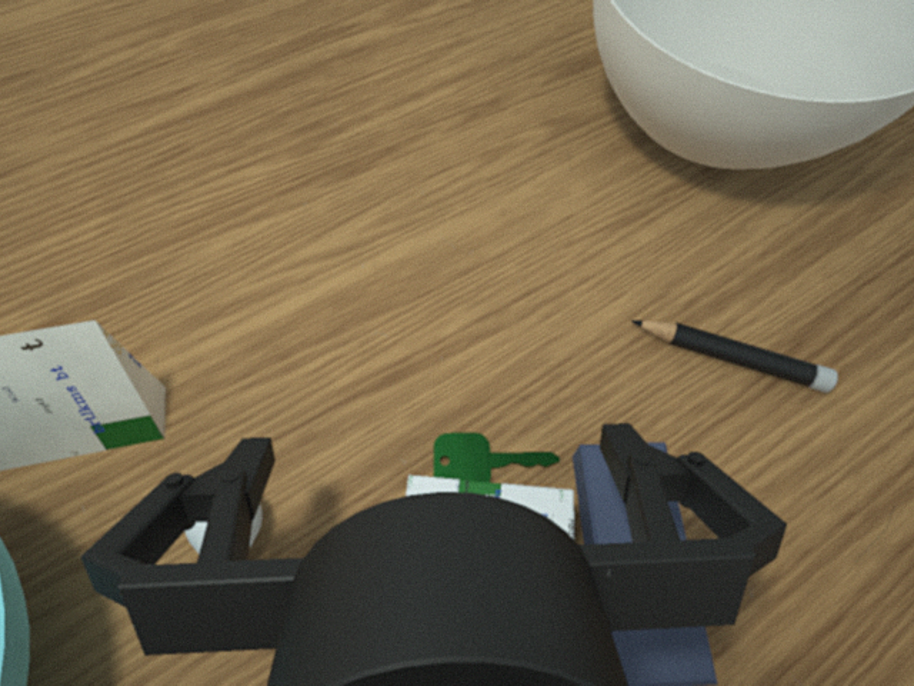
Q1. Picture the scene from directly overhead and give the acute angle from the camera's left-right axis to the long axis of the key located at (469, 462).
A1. approximately 1°

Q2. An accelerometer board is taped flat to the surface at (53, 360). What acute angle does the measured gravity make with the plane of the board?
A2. approximately 22°

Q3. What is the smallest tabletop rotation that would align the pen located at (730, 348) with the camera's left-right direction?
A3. approximately 19°

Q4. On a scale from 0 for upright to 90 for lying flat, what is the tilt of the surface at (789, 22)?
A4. approximately 35°

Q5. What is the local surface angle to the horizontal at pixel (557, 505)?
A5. approximately 0°

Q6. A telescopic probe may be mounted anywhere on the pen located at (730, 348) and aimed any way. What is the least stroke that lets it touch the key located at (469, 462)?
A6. approximately 7.3 centimetres

